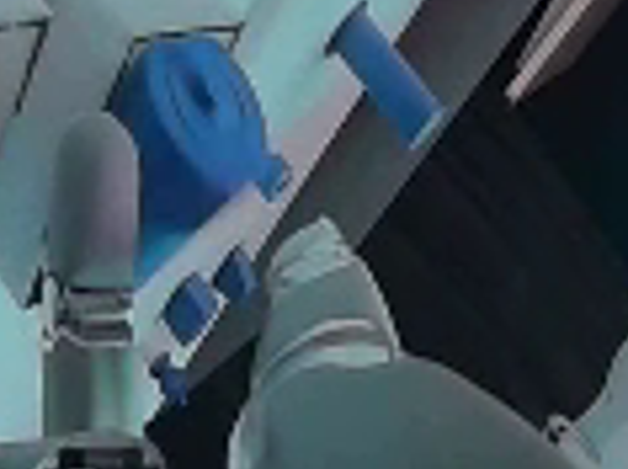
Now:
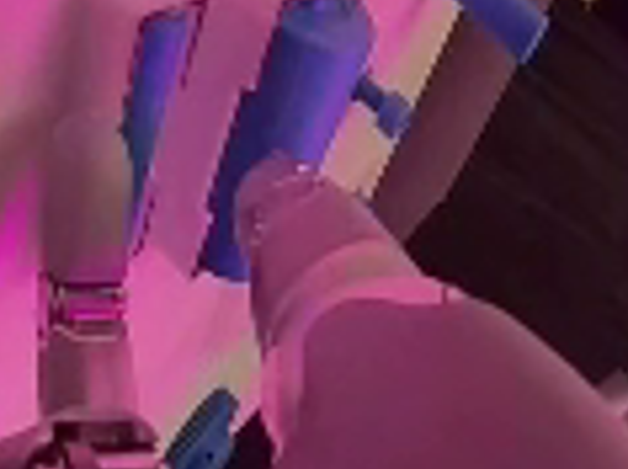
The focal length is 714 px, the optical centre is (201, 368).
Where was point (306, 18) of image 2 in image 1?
[164, 61]
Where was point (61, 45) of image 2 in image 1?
out of view
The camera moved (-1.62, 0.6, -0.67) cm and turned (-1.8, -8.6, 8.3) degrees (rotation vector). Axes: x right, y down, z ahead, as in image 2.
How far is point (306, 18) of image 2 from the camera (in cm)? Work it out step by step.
In image 1: (164, 61)
Lens distortion: too large to triangulate
Depth by eye ≈ 13.7 cm
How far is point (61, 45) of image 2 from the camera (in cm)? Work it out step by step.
In image 1: out of view, so can't triangulate
Depth by eye ≈ 11.9 cm
